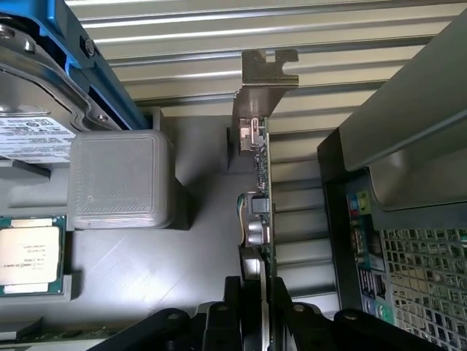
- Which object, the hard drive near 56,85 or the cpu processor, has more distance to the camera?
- the cpu processor
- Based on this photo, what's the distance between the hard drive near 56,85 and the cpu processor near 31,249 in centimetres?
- about 14.4 centimetres
